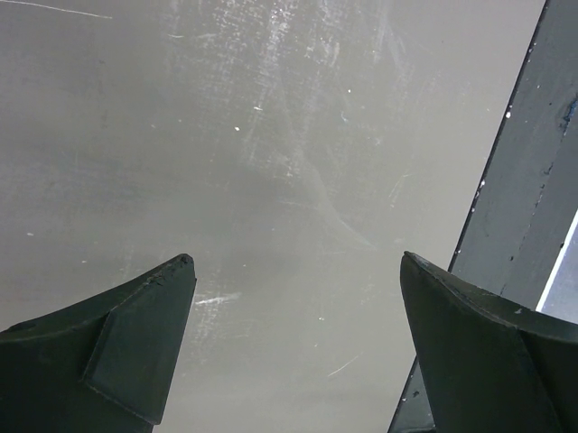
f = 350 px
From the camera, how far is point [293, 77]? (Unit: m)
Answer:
Looks like 0.200 m.
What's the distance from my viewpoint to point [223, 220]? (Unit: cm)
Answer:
Approximately 20.7 cm.
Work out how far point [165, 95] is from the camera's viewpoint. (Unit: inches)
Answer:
I'd say 7.1 in.
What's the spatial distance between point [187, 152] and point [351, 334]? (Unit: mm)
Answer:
176 mm or so.
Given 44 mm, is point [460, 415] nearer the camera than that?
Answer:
no
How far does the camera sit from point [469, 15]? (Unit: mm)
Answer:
About 229 mm.
